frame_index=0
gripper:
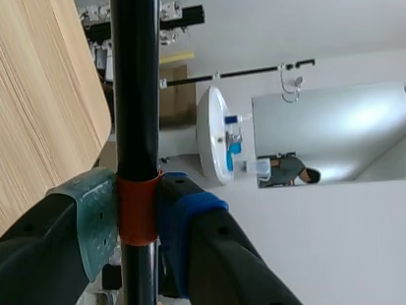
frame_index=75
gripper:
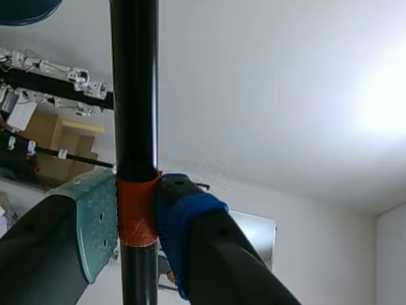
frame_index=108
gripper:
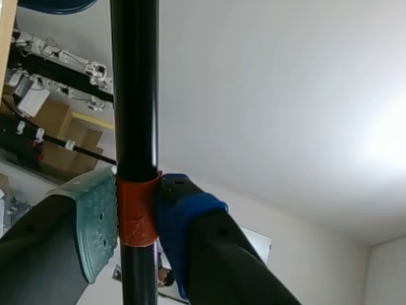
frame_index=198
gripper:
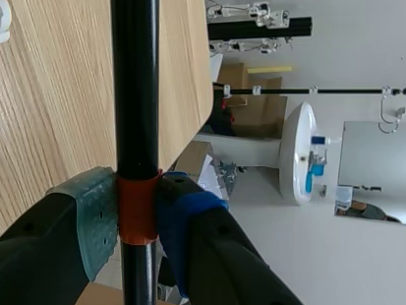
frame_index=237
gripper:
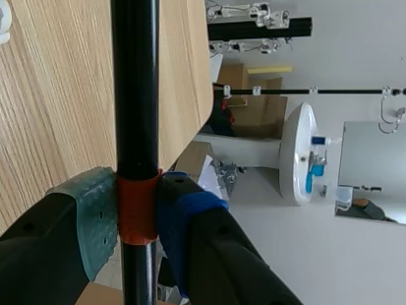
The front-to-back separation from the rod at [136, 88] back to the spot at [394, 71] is 205 cm.
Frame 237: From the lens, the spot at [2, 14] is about 20 cm away.
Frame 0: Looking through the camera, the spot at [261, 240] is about 229 cm away.
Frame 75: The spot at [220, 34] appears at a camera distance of 146 cm.
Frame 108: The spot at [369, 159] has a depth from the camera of 183 cm.
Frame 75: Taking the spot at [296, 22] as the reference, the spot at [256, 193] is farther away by 119 cm.
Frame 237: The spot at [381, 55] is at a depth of 206 cm.
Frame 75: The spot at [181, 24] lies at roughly 145 cm from the camera.
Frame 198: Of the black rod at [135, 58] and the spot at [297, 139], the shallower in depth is the black rod at [135, 58].
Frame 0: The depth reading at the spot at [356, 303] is 213 cm.
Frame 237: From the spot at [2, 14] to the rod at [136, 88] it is 14 cm.
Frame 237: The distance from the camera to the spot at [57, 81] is 33 cm.
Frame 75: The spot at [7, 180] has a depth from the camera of 207 cm.
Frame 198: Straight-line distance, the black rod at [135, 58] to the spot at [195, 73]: 52 cm.
